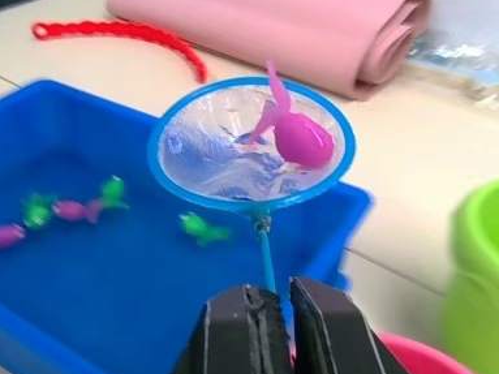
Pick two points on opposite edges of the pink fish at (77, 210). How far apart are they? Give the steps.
Real span ≈ 3.5 cm
Opposite edges: (52, 210), (102, 210)
Span in the image = 102 - 52 = 50 px
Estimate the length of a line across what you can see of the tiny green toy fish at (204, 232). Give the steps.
Real span ≈ 3.4 cm
Opposite edges: (180, 222), (223, 241)
Span in the image = sqrt((223 - 180)^2 + (241 - 222)^2) = 47 px
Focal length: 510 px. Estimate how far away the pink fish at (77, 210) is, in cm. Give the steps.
Depth = focal length * real span / span in the image = 510 * 3.5 / 50 = 35.7 cm
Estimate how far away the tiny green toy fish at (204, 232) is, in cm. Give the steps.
Depth = focal length * real span / span in the image = 510 * 3.4 / 47 = 36.9 cm
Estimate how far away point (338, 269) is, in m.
0.32
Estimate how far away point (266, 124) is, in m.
0.19
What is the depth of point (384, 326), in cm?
32.2
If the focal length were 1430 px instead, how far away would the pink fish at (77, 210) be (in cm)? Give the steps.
Depth = focal length * real span / span in the image = 1430 * 3.5 / 50 = 100.1 cm
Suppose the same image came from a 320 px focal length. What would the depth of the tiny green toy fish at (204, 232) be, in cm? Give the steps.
Depth = focal length * real span / span in the image = 320 * 3.4 / 47 = 23.1 cm
